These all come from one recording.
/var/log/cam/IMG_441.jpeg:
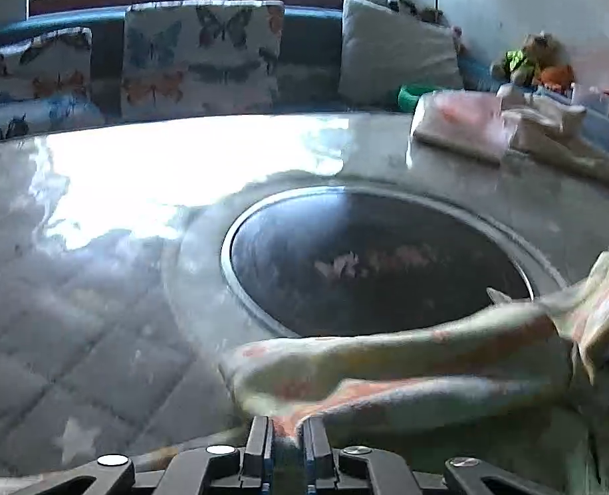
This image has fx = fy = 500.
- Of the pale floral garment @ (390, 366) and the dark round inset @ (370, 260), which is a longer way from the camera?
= dark round inset
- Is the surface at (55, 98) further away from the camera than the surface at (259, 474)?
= Yes
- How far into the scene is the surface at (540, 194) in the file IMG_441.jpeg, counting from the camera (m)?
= 0.527
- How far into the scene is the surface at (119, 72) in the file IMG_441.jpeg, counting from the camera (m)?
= 1.639
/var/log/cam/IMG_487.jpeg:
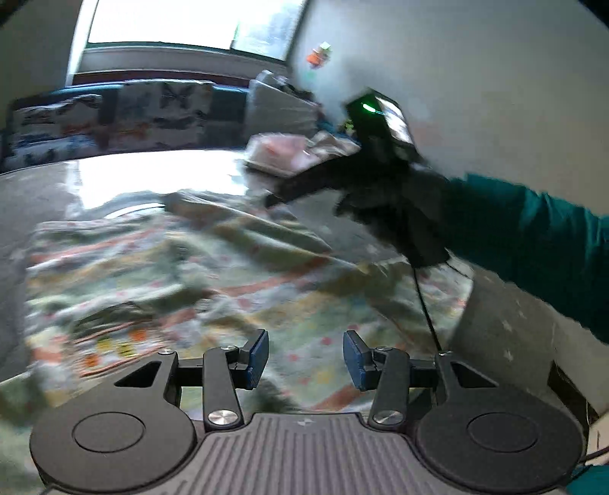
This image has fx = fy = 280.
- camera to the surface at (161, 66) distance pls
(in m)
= 1.646
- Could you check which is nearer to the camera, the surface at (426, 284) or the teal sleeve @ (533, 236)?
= teal sleeve @ (533, 236)
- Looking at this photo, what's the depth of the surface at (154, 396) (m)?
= 0.062
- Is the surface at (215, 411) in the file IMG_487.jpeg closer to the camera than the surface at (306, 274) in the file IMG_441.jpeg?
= Yes
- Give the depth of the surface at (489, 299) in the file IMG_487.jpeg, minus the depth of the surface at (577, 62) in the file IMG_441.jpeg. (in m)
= -1.412
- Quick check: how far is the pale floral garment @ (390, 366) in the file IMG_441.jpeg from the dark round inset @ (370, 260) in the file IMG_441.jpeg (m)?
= 0.160
